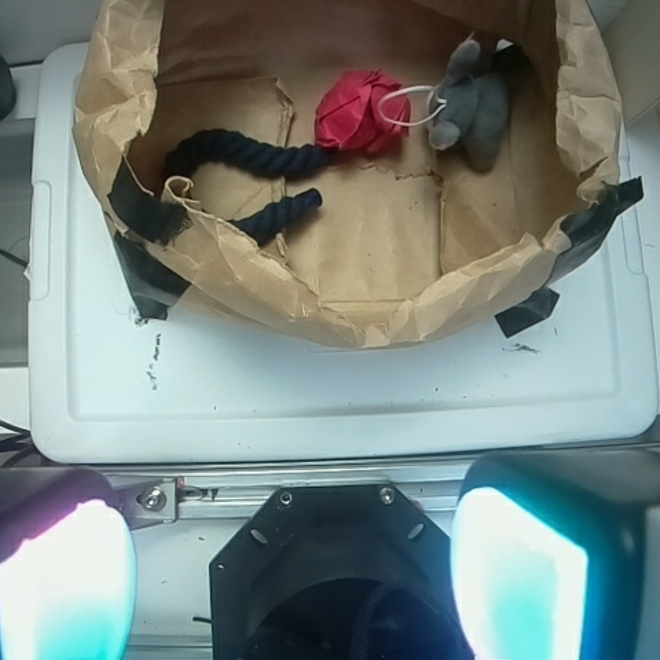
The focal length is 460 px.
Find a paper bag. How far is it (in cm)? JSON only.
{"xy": [421, 246], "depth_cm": 29.6}
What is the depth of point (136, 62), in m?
0.20
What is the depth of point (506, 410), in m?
0.28
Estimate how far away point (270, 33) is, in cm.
28.7
